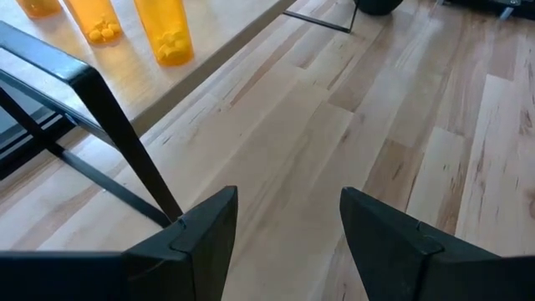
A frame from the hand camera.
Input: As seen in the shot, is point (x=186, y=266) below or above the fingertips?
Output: Below.
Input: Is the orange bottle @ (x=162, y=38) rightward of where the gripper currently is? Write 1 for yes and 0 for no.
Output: 0
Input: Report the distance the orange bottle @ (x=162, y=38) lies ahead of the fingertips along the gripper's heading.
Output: 61 millimeters.
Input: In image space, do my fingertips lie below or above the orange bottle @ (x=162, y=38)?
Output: Below.
